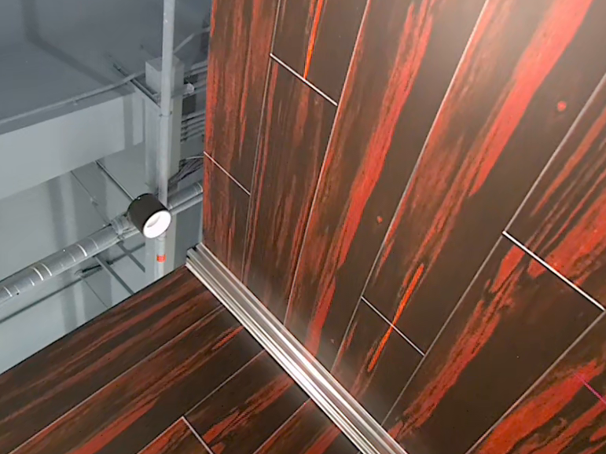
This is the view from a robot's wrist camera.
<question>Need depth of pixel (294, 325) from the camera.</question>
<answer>Roughly 89.2 centimeters from the viewpoint.</answer>
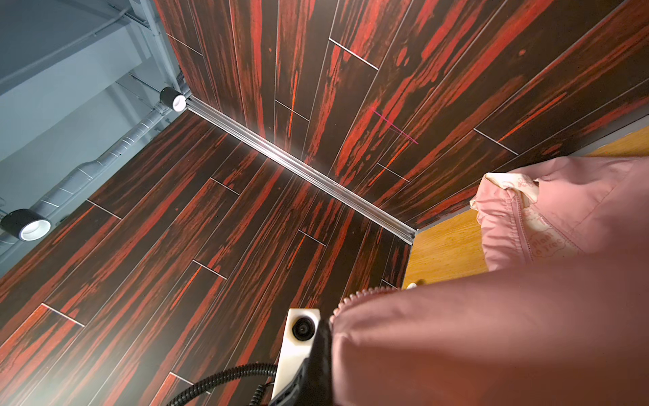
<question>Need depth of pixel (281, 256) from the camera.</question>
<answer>Roughly 73.4 centimeters from the viewpoint.</answer>
